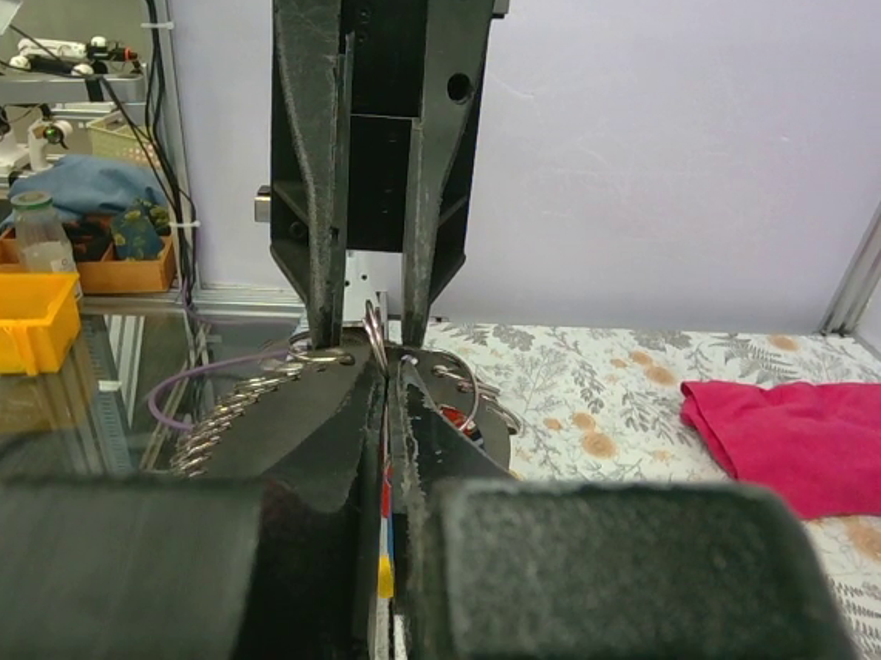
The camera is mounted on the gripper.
How far is the bottle at pixel column 42, row 242 from me, looking through this camera? Use cm. No need to be exact. 78
What's the real length of the bottle at pixel column 42, row 242, longest dimension? Use cm. No need to be exact. 10
What is the depth value of the cloth at pixel column 804, row 440? Use cm. No need to be exact. 64
I'd like to know the distance between the bottle at pixel column 42, row 242 and the cloth at pixel column 804, row 440. Use cm. No need to be exact. 94
